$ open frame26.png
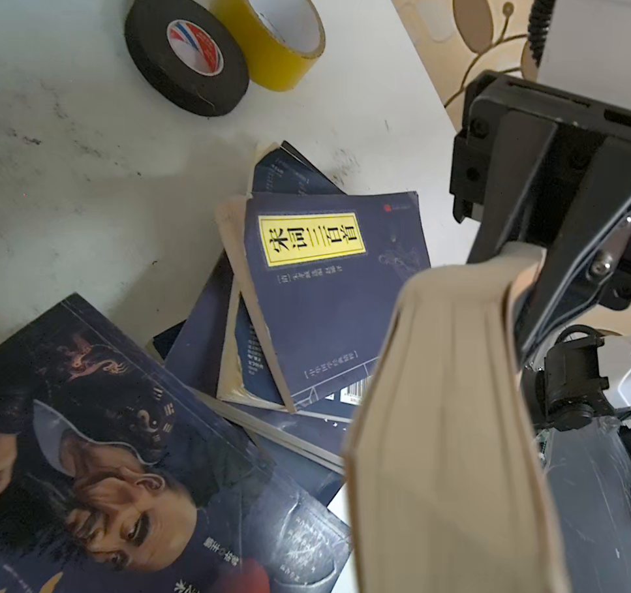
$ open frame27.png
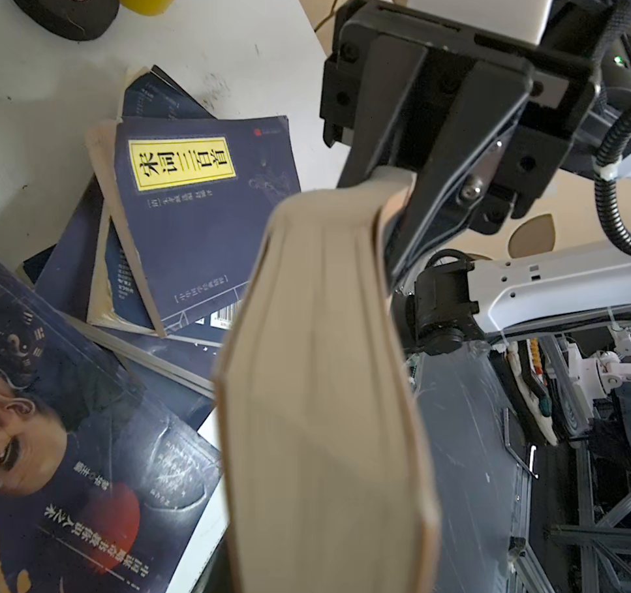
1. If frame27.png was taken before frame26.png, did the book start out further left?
yes
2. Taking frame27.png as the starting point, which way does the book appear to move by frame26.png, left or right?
right
